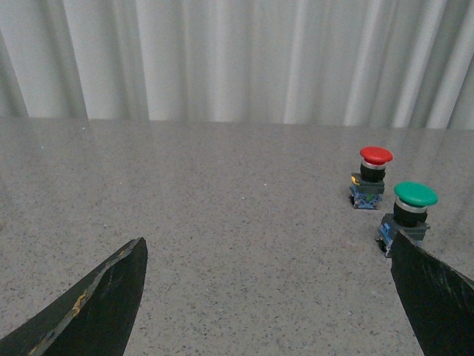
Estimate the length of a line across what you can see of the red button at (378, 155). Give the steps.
True span ≈ 3.5 cm
Edges: (361, 155), (392, 155)
Span in pixels = 392 - 361 = 31 px
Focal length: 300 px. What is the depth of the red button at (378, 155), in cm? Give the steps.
Distance from the camera = focal length * true span / span in pixels = 300 * 3.5 / 31 = 33.9 cm
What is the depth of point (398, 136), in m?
0.630
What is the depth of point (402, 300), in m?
0.093
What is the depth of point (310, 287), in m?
0.271
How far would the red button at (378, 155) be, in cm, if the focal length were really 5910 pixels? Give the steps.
Distance from the camera = focal length * true span / span in pixels = 5910 * 3.5 / 31 = 667.3 cm
